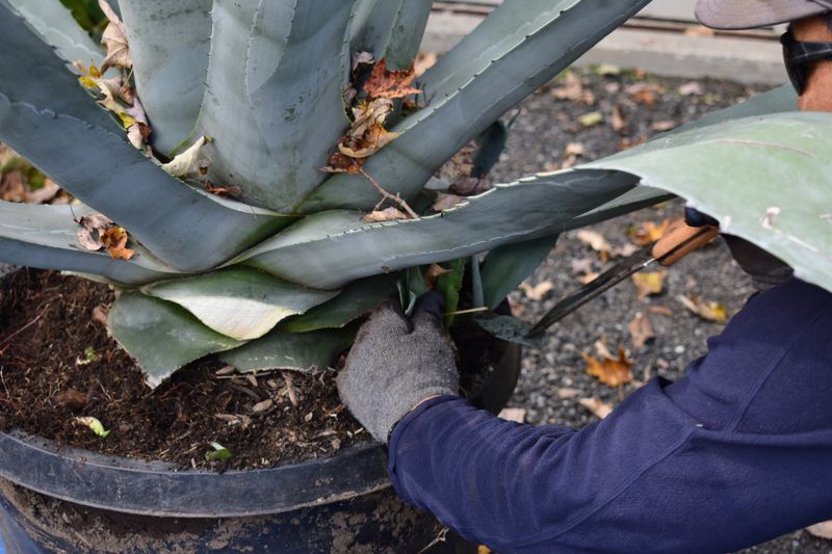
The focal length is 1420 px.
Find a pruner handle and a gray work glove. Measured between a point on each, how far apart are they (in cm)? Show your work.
Pruner handle: at (681, 241), depth ~ 141.9 cm
Gray work glove: at (397, 365), depth ~ 146.0 cm
Difference across the image ~ 31.0 cm
Depth difference = 146.0 - 141.9 = 4.1 cm
Total distance = sqrt(difference across the image**2 + depth difference**2) = sqrt(31.0**2 + 4.1**2) = 31.3 cm
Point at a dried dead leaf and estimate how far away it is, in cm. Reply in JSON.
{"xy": [390, 82], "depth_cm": 145.7}
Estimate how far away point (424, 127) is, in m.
1.407
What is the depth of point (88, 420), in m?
1.468
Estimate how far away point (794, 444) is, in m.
1.211
